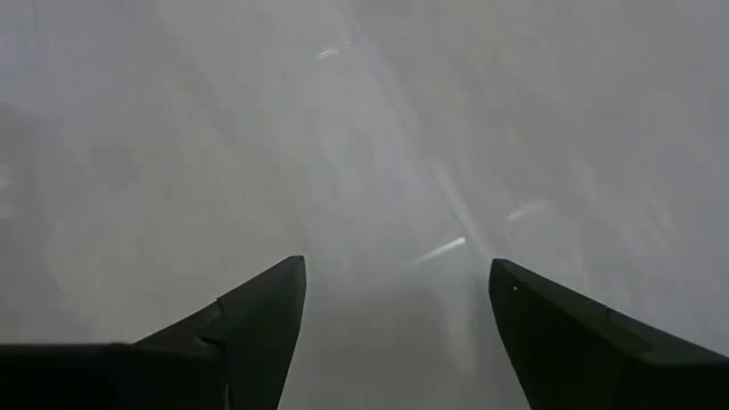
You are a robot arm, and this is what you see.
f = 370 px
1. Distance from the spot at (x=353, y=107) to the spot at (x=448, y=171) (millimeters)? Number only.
45
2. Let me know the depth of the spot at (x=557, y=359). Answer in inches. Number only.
2.9
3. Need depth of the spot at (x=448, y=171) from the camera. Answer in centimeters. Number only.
13.5
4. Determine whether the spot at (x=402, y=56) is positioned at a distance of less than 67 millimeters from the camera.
No.
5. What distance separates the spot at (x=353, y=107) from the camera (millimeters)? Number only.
147
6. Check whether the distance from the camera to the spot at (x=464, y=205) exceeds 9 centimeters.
Yes.
